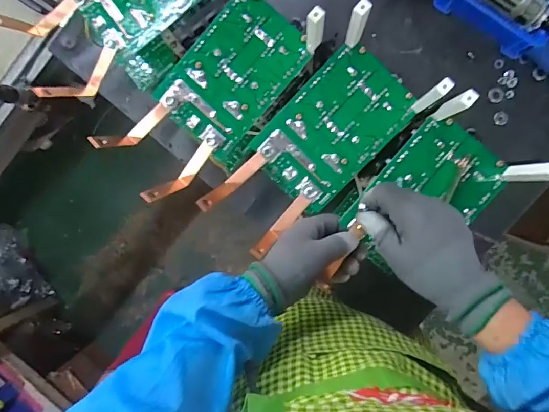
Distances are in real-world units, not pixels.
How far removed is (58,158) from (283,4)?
3.550 feet

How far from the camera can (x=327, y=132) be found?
434 mm

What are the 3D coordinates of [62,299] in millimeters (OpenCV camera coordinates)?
(-749, 329, 1362)

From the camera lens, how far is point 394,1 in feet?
1.769

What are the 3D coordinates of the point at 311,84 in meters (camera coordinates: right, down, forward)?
(0.042, -0.136, 0.432)

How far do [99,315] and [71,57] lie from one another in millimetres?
999

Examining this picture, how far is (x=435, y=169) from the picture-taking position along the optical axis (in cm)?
42.7

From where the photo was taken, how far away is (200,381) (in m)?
0.339

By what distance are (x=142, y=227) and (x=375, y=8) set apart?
1043 millimetres

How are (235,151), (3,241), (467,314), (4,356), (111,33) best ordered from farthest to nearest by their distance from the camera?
(3,241), (4,356), (235,151), (111,33), (467,314)

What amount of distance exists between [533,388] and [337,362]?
17.0 centimetres

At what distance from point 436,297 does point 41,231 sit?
1375 millimetres

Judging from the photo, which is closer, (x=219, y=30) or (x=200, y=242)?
(x=219, y=30)

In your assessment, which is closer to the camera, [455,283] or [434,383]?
[455,283]

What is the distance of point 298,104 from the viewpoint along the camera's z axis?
436 mm

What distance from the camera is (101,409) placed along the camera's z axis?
0.314 metres

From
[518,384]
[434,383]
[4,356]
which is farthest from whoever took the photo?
[4,356]

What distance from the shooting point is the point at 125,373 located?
1.108ft

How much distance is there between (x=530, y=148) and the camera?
556 mm

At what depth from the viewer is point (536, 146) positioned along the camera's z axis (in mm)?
554

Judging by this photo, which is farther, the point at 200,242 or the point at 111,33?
the point at 200,242

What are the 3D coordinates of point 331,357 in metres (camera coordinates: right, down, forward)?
(0.060, 0.159, 0.404)

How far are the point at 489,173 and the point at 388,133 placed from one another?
11.8 cm
